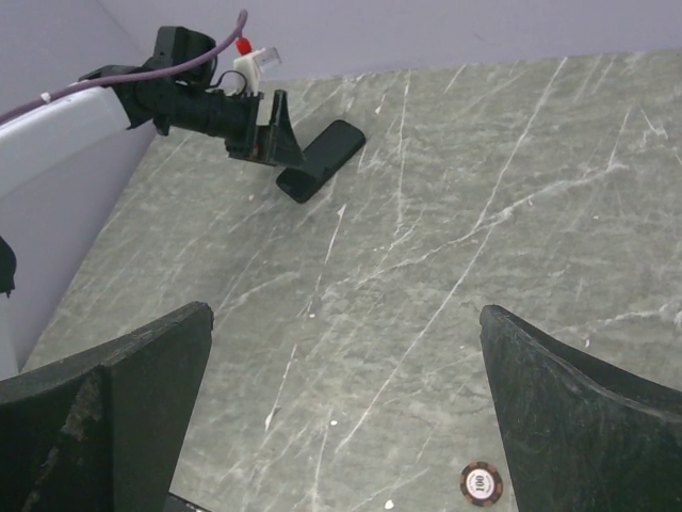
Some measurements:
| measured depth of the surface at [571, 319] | 484 mm |
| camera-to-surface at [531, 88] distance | 649 mm |
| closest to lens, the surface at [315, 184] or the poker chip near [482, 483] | The poker chip near [482, 483] |
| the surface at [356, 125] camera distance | 754 mm |
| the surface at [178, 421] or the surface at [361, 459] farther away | The surface at [361, 459] |
